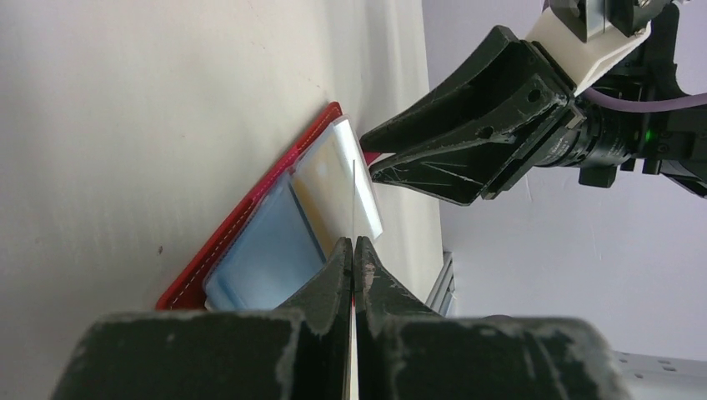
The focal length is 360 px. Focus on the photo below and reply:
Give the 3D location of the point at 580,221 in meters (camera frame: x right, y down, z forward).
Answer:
(0.347, 0.032, 0.561)

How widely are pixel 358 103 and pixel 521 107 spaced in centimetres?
11.4

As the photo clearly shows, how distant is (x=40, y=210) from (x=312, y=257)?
0.366 ft

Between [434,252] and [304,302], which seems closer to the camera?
[304,302]

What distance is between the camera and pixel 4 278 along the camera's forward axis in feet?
0.25

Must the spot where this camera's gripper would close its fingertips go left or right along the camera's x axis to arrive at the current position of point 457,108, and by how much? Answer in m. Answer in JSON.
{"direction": "right", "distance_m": 0.069}

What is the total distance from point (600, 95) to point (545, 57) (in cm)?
6.7

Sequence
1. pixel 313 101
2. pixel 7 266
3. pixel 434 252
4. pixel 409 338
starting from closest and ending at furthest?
pixel 409 338 < pixel 7 266 < pixel 313 101 < pixel 434 252

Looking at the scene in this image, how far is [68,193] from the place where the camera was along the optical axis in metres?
0.09

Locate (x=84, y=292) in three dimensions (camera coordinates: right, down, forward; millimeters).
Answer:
(-70, 23, 90)

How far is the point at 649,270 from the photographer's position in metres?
0.54

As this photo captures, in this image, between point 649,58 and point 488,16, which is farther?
point 488,16

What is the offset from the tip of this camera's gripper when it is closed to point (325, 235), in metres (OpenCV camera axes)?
(-0.016, 0.000, 0.044)

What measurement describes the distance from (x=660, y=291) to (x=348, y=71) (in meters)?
0.59

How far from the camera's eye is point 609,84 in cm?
25.7

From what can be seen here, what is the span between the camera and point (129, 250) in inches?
4.00

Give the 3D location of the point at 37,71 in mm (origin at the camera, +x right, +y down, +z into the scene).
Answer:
(-75, -30, 83)

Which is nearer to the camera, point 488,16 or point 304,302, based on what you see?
point 304,302

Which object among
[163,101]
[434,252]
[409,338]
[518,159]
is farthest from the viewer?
[434,252]

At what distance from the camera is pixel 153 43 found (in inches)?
4.40

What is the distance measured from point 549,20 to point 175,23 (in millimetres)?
211

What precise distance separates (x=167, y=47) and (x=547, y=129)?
7.87 inches

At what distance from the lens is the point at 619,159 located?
0.27 m

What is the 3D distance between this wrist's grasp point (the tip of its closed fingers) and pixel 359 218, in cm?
9.0

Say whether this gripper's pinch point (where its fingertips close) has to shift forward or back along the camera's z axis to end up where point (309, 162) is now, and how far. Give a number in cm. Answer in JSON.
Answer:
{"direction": "forward", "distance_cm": 3.4}

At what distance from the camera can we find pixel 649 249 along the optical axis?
0.53 meters

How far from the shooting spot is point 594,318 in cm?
58.0
